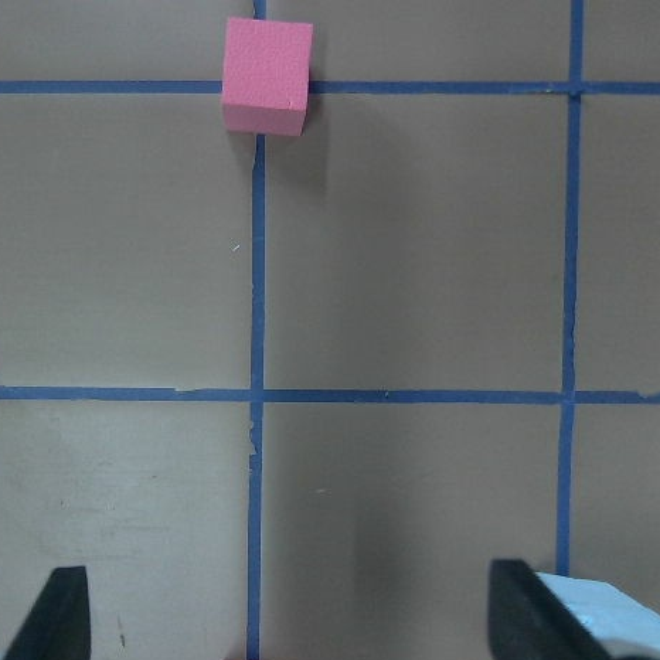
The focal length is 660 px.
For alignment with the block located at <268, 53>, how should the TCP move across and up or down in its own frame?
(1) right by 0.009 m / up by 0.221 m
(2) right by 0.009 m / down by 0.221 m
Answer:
(1) right by 0.009 m / up by 0.221 m
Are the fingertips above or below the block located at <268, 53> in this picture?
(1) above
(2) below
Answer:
(2) below
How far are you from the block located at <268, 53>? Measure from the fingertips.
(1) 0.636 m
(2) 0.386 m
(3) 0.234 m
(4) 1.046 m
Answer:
(2) 0.386 m
